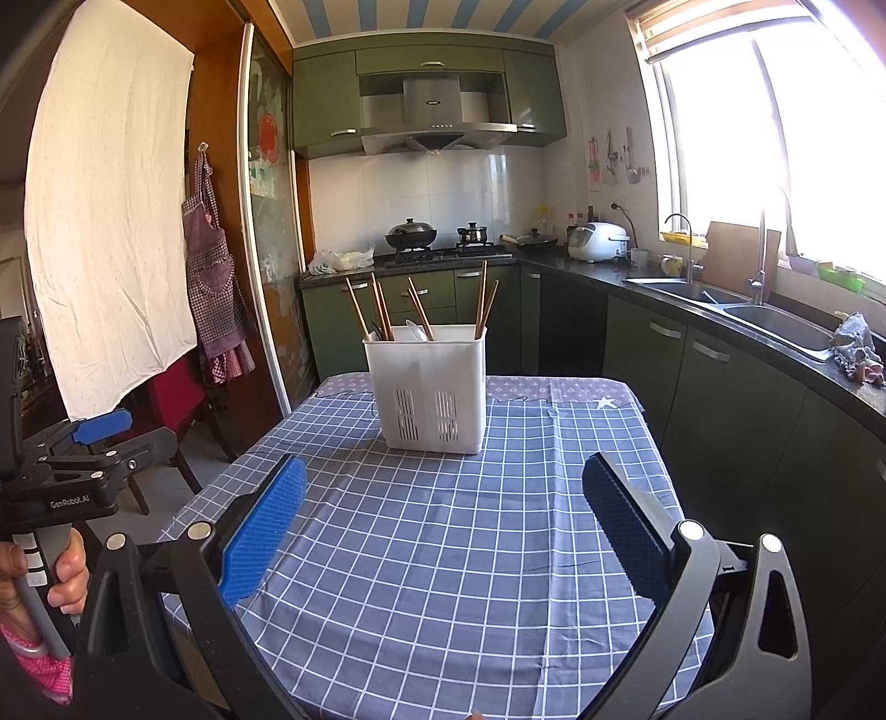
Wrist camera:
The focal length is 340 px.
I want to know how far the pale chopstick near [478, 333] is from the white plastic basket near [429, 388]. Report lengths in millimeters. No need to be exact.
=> 88
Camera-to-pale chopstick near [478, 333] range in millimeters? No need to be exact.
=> 411
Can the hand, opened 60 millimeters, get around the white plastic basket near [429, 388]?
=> No.
